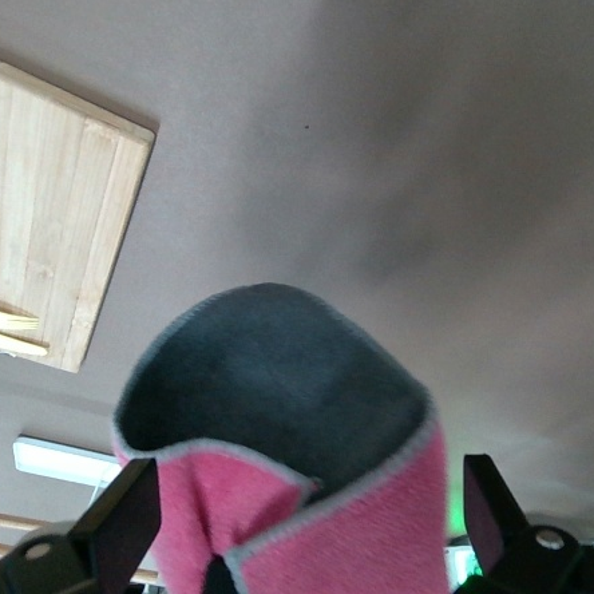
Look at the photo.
Prompt: The cloth at [270, 387]: lateral and vertical shift needed to align the TCP, in meters? Use a full sentence. Answer "N/A" if you can't see it.
Response: To point right at the cloth at [270, 387], I need to shift 0.023 meters to the left and 0.001 meters up.

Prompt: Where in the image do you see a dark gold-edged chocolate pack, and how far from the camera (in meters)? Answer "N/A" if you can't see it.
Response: N/A

